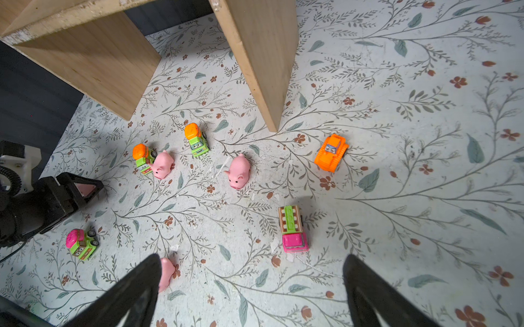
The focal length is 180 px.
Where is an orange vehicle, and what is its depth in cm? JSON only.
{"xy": [332, 151], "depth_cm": 23.3}
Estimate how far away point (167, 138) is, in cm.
38.7
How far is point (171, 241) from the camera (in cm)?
29.4
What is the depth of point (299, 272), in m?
0.220
